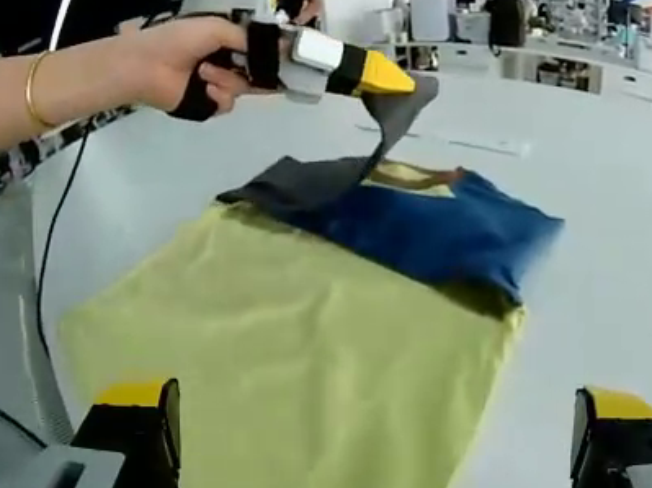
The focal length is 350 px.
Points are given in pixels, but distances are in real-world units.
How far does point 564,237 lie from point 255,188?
14.01 inches

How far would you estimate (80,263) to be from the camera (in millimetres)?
379

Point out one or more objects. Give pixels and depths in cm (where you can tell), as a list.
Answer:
- flat yellow-green sheet (309, 390): 19.4 cm
- black cable (40, 291)

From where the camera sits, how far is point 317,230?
333mm

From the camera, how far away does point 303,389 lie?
0.196 meters

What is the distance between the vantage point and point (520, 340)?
19.3 cm

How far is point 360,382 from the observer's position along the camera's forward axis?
0.193 metres

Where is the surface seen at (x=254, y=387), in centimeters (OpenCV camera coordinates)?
(-4.7, 9.0, 20.2)

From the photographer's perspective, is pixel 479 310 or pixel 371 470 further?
pixel 479 310

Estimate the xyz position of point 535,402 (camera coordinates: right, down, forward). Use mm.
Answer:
(112, 91, 152)

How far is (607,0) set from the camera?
3036 millimetres

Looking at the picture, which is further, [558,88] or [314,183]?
[558,88]

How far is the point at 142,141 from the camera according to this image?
0.880m

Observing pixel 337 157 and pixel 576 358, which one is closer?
pixel 576 358

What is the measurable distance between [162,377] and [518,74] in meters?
2.894

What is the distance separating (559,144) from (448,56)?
2046 millimetres

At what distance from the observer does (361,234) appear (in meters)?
0.313

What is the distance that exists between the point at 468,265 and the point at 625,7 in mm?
6267
